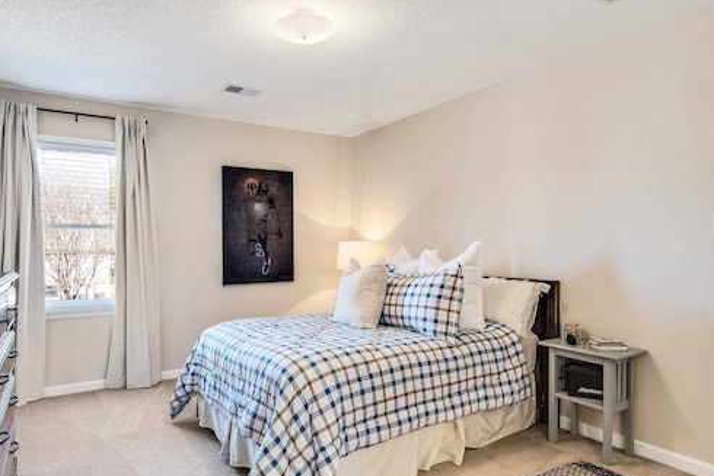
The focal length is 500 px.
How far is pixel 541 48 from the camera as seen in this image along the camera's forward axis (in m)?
3.23

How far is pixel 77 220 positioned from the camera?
4248 millimetres

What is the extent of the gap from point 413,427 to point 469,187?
219 cm

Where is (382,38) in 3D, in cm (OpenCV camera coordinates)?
(15, -118, 304)

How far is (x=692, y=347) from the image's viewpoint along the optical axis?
8.81 feet

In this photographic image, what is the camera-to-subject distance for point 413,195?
4.69 metres

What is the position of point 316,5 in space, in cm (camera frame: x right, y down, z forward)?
(-21, -119, 263)

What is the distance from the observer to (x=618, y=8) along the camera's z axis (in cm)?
271

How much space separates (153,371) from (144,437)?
51.7 inches

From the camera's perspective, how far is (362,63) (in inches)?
135

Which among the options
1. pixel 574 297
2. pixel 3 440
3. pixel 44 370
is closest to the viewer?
pixel 3 440

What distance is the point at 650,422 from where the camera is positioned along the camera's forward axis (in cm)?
284

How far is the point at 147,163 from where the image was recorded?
4.39 metres

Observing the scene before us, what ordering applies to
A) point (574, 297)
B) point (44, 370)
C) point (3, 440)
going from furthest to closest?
1. point (44, 370)
2. point (574, 297)
3. point (3, 440)

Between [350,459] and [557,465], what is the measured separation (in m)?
1.23

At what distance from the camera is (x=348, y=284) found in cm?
334

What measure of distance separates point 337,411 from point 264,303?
2933 mm

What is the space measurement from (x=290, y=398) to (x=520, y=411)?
173cm

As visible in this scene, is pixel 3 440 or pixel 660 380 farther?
pixel 660 380

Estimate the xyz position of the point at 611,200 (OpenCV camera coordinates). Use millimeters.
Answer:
(1551, -228, 3101)

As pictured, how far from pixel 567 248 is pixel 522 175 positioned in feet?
2.10

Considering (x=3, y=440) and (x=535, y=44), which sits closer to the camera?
(x=3, y=440)

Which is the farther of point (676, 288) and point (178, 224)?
point (178, 224)
